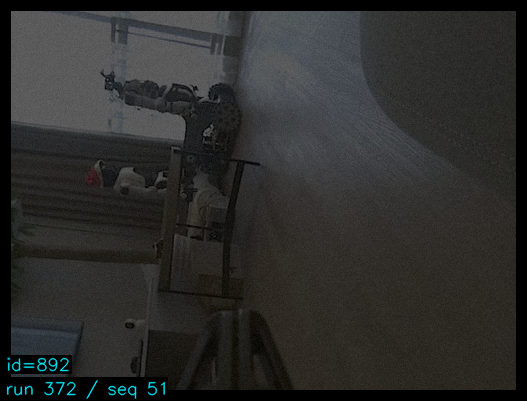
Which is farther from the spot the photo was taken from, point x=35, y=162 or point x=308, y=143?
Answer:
point x=35, y=162
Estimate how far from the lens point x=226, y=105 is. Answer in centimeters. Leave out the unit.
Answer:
327
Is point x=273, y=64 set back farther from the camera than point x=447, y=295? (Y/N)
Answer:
Y
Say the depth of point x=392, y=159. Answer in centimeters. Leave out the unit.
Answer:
106
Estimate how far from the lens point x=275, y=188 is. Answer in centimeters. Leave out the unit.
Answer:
207
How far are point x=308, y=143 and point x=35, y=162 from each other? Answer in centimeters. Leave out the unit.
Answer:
303
